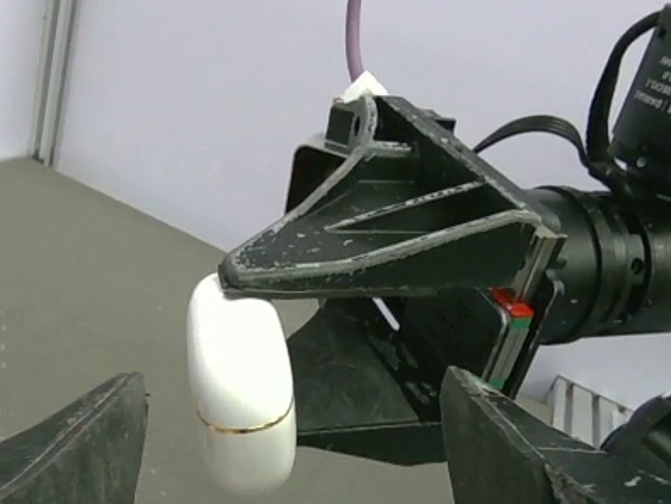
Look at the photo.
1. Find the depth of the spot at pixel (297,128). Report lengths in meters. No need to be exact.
Maybe 0.79 m.
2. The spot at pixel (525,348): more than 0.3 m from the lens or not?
No.
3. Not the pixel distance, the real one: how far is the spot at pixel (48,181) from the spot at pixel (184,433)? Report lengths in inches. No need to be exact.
Roughly 18 in.
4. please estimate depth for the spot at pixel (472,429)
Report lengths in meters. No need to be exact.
Close to 0.12 m.
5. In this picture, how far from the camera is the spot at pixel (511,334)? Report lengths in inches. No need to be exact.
8 in or so.
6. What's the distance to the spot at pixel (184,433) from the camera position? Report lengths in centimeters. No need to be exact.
49 cm.
